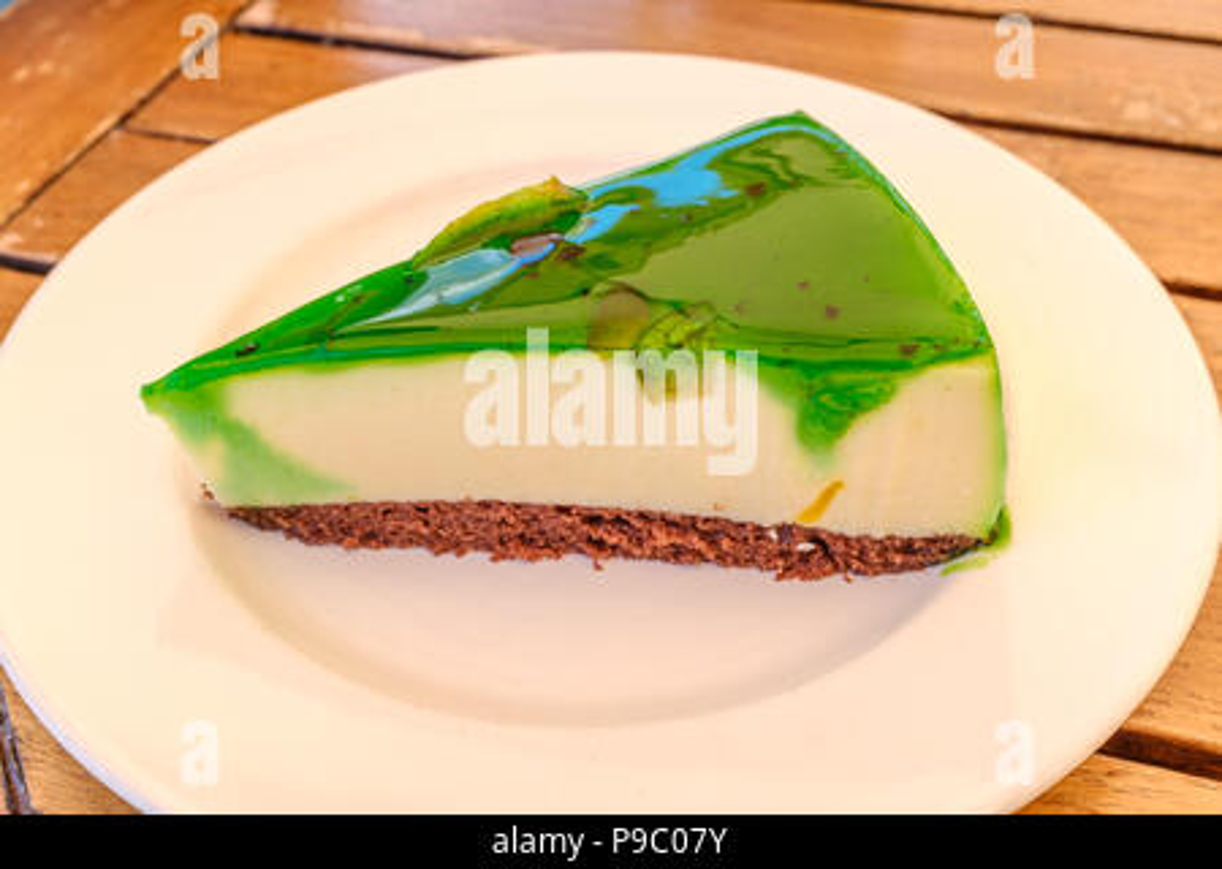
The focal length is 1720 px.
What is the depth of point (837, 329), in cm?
23.2
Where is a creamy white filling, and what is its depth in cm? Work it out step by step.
Pixel: (783, 479)
Endpoints: (196, 457), (995, 473)
Size in pixels = sqrt((995 - 196)**2 + (473 - 457)**2) = 799 px
Actual size ~ 11.4 cm
Depth = focal length * actual size / size in pixels = 1720 * 11.4 / 799 = 24.5 cm
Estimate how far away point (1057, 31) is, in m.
0.335
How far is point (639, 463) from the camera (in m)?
0.247
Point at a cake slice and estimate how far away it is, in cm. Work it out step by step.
Pixel: (631, 376)
Endpoints: (150, 408), (989, 351)
Size in pixels = sqrt((989 - 150)**2 + (408 - 351)**2) = 841 px
Actual size ~ 11.9 cm
Depth = focal length * actual size / size in pixels = 1720 * 11.9 / 841 = 24.3 cm
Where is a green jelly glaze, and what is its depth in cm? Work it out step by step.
Pixel: (666, 278)
Endpoints: (145, 392), (943, 253)
Size in pixels = sqrt((943 - 145)**2 + (392 - 253)**2) = 810 px
Actual size ~ 11.4 cm
Depth = focal length * actual size / size in pixels = 1720 * 11.4 / 810 = 24.2 cm
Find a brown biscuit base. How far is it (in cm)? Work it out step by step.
Pixel: (604, 539)
Endpoints: (229, 511), (968, 549)
Size in pixels = sqrt((968 - 229)**2 + (549 - 511)**2) = 740 px
Actual size ~ 10.8 cm
Depth = focal length * actual size / size in pixels = 1720 * 10.8 / 740 = 25.1 cm
